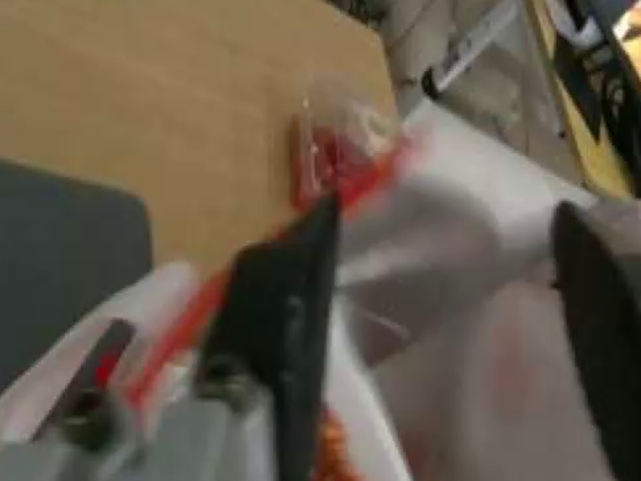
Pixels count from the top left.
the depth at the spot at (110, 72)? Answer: 53.5 cm
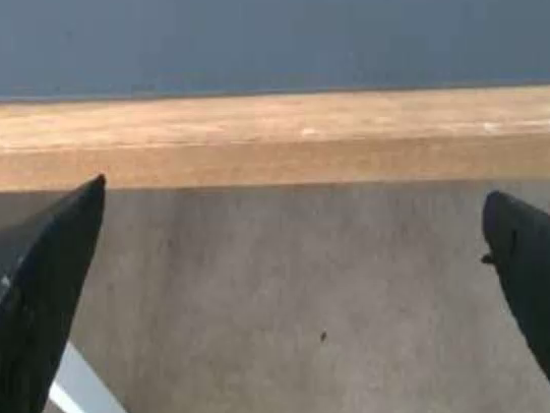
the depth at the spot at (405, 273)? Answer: 91.9 cm
